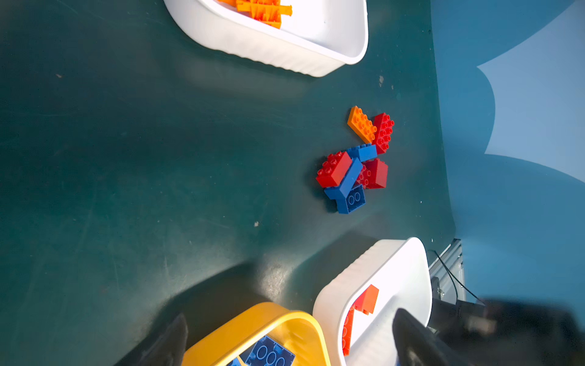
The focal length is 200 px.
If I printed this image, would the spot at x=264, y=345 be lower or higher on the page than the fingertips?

lower

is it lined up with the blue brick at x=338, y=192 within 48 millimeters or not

no

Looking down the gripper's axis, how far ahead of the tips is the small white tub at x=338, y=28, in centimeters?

30.0 centimeters

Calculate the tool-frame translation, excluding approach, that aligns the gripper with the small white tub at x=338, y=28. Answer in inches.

right: 3.0 inches, then up: 6.3 inches

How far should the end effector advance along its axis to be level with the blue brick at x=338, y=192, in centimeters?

20.4 centimeters

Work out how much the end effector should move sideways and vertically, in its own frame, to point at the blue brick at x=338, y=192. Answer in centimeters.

right: 7.4 centimeters, then down: 3.7 centimeters

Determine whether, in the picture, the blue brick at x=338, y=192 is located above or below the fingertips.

above

